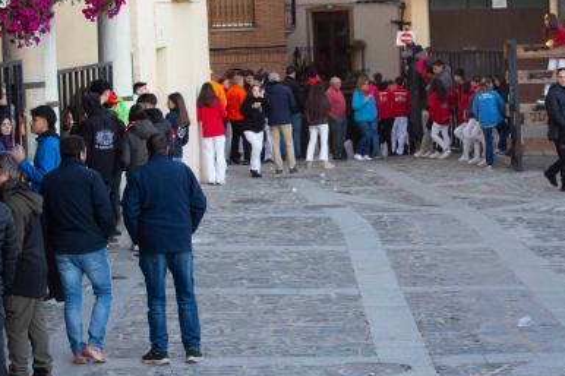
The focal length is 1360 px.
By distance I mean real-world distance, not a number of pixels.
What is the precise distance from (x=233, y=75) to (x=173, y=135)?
8763 mm

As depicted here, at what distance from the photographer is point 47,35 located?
16.5 metres

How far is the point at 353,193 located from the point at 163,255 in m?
11.3

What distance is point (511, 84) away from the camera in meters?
24.1

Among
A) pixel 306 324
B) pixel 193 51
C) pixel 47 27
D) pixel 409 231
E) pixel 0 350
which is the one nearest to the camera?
pixel 0 350

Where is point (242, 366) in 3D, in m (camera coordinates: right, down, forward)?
(-0.30, 1.36, 10.43)

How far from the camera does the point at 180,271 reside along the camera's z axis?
10.5 meters

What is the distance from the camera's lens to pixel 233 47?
3938 centimetres

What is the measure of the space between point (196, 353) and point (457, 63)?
734 inches

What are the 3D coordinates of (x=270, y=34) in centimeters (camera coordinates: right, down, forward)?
(-36, -445, 3930)

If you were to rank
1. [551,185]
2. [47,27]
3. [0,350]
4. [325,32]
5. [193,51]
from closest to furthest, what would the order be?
[0,350]
[47,27]
[551,185]
[193,51]
[325,32]

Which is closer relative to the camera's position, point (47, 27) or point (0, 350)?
point (0, 350)

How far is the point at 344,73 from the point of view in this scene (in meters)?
43.1

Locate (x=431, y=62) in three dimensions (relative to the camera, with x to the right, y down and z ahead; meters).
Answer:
(3.11, -2.64, 28.27)

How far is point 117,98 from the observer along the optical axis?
714 inches

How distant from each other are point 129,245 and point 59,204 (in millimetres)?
6247

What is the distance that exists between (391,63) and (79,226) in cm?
3327

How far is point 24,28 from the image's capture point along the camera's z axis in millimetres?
13697

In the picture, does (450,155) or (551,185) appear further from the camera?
(450,155)

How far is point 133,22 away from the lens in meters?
21.8

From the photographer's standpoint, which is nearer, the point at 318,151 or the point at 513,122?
the point at 513,122

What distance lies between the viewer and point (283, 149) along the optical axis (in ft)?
89.1

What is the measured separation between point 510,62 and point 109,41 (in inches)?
303
